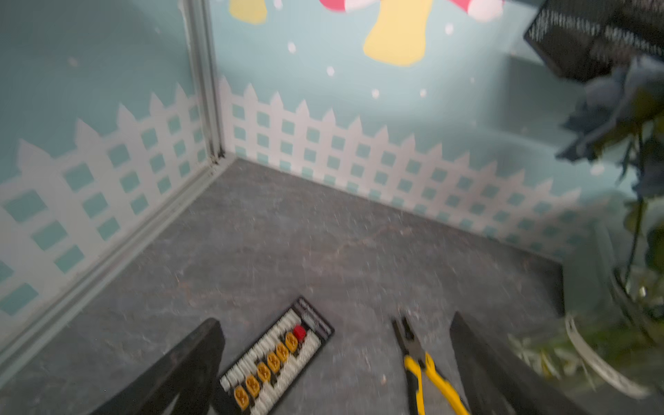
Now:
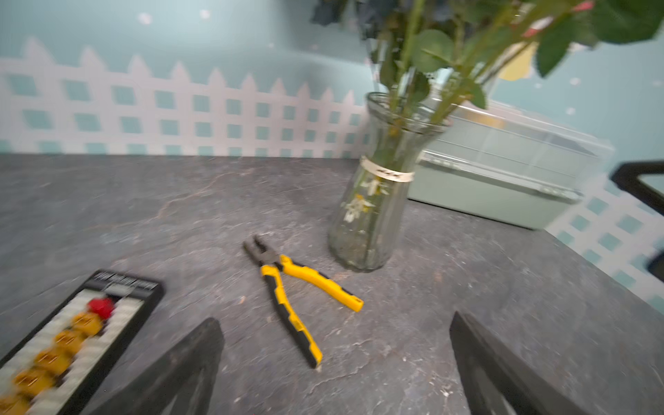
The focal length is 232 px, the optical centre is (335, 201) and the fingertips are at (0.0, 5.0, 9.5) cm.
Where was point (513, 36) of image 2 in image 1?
out of view
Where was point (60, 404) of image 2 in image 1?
[272, 401]
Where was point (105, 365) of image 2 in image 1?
[295, 384]
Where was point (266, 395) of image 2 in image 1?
out of view
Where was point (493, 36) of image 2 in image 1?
out of view
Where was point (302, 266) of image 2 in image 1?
[444, 379]
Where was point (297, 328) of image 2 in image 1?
out of view
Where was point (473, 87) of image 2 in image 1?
out of view
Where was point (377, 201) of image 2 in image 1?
[570, 382]
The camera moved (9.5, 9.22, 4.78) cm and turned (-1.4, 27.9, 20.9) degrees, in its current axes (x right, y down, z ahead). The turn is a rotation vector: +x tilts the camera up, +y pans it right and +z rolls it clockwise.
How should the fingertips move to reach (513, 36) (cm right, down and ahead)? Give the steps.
Match in image 1: out of view, so can't triangulate
Depth ≈ 16.7 cm
Right of the camera ≈ 12.8 cm
Down from the camera ≈ -11.2 cm
Offset = (right, down, depth) - fingertips = (12.8, -11.2, 16.7) - (0.0, 5.0, 9.5) = (12.8, -16.2, 7.2) cm
Between the fingers? no
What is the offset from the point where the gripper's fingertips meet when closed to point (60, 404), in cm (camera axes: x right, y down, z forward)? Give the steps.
Match in image 1: (272, 401)
Lens distortion: small
Without the rotation = (272, 401) rotated by (1.4, -27.9, -20.9) degrees = (228, 462)
Shift in x = 228 - 60 = 168 px
Pixels from centre = 228 - 335 = -107 px
Depth = (focal length · move right - pixels from centre · move ahead) / shift = (232 · 9.5 - (-107) · 4.78) / 168 = (2204 - (-511.46)) / 168 = 2715.46 / 168 = 16.2 cm
Right of the camera ≈ -19.2 cm
Down from the camera ≈ 13.3 cm
Offset = (right, down, depth) - fingertips = (-19.2, 13.3, 16.2) - (0.0, 5.0, 9.5) = (-19.2, 8.3, 6.7) cm
Between the fingers? no
